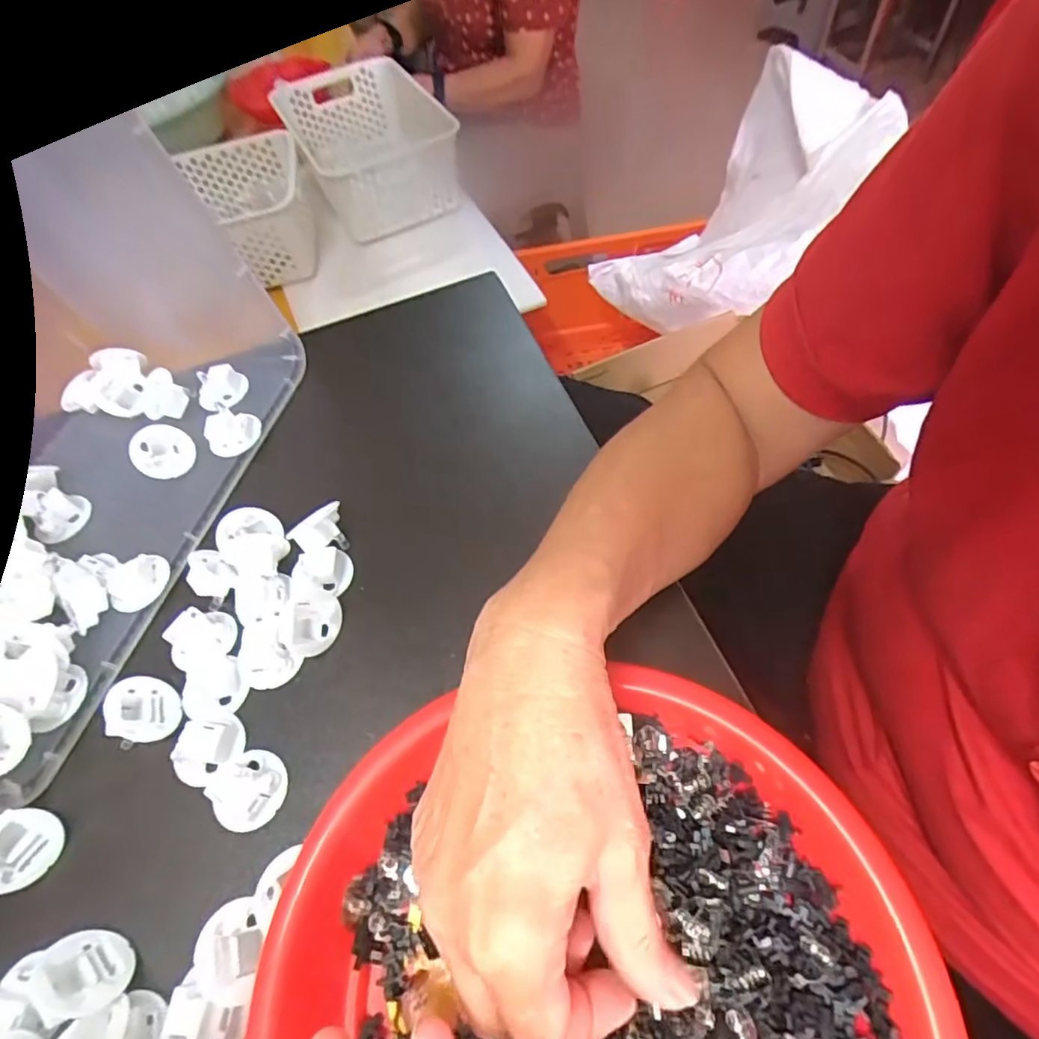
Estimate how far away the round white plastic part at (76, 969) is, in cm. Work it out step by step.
Edges: (30, 975), (134, 974)
True size ≈ 4.0 cm
Size in pixels = √((134 - 30)² + (975 - 974)²) = 104 px
Focal length ≈ 590 px
Distance = focal length · true size / size in pixels = 590 · 4.0 / 104 = 22.7 cm
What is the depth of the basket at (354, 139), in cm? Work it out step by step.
Edges: (338, 67), (426, 222)
True size ≈ 28.7 cm
Size in pixels = √((426 - 338)² + (222 - 67)²) = 178 px
Distance = focal length · true size / size in pixels = 590 · 28.7 / 178 = 95.1 cm
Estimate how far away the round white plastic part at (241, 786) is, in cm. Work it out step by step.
Edges: (213, 812), (286, 770)
True size ≈ 3.8 cm
Size in pixels = √((286 - 213)² + (812 - 770)²) = 84 px
Distance = focal length · true size / size in pixels = 590 · 3.8 / 84 = 26.7 cm
